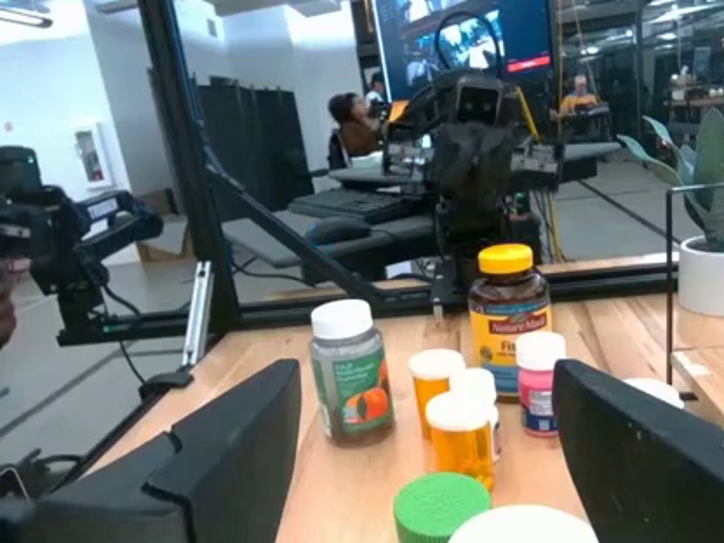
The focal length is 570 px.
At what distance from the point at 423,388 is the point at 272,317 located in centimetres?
40.9

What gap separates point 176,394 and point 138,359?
11.44 inches

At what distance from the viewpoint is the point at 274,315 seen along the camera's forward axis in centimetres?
82.0

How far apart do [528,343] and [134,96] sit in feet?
15.236

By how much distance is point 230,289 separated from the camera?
2.689ft

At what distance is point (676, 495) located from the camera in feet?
0.223

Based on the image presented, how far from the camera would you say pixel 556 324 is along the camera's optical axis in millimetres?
661

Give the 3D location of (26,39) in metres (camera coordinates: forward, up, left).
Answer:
(4.207, 1.686, 2.430)

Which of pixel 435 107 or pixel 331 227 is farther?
pixel 331 227

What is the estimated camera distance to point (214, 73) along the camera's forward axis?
15.135 ft

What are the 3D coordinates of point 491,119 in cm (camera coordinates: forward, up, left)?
(58.3, 15.7, -13.5)

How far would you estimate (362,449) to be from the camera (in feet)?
1.548

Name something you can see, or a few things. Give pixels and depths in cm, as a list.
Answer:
- green cap [441,502]: 25.2 cm

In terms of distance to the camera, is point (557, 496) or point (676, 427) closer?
point (676, 427)

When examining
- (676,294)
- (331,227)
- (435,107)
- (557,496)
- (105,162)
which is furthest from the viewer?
(105,162)

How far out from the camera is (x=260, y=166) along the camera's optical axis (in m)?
4.739

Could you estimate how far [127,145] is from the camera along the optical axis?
4.500 meters

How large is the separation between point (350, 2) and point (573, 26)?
5.808ft
